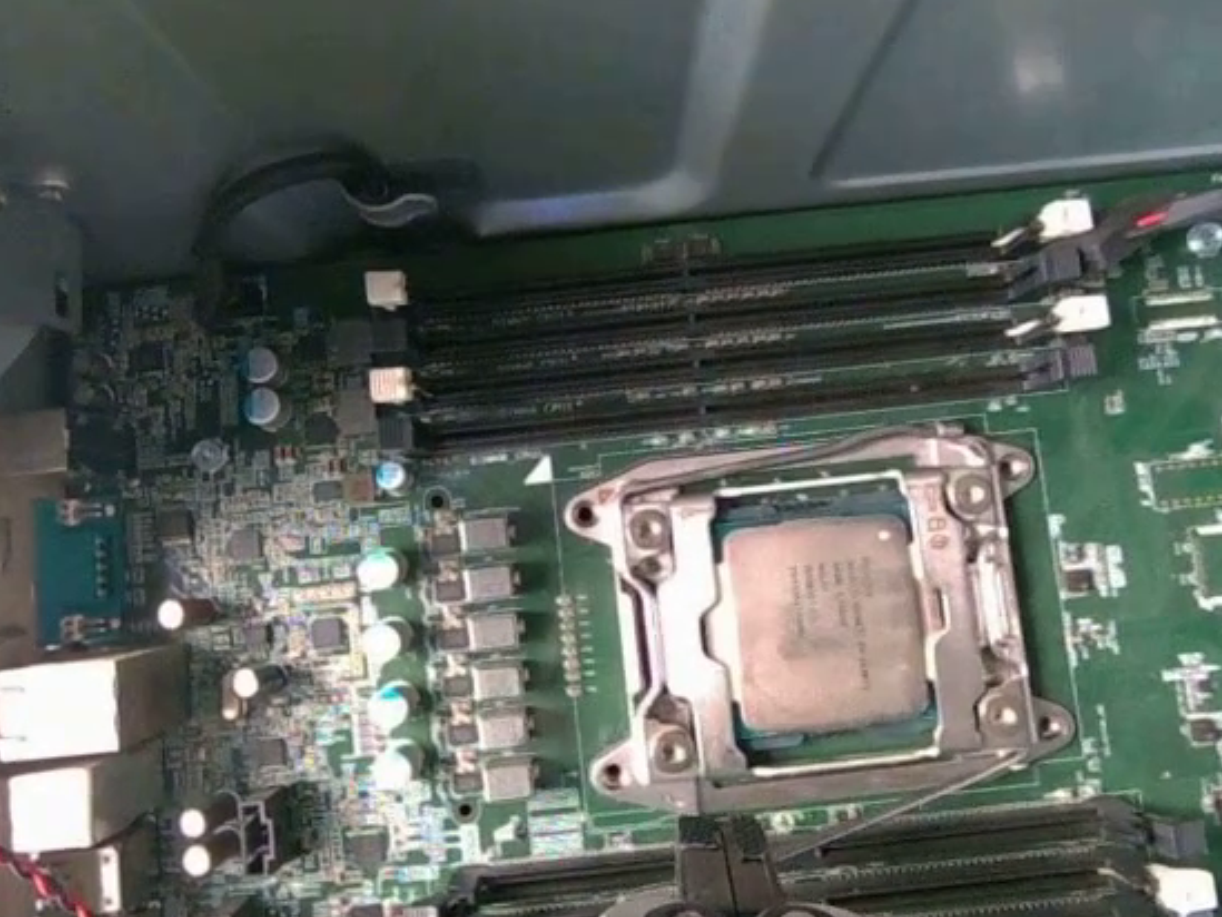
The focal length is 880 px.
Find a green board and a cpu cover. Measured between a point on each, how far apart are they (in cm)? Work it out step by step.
Green board: at (1200, 664), depth ≈ 18.9 cm
Cpu cover: at (978, 673), depth ≈ 18.2 cm
Offset across the image ≈ 5.2 cm
Depth offset = 18.9 − 18.2 = 0.7 cm
Total distance = √(offset across the image² + depth offset²) = √(5.2² + 0.7²) = 5.2 cm
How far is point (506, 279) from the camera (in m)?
0.20
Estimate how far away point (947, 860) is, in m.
0.18
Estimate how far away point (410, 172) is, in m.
0.17
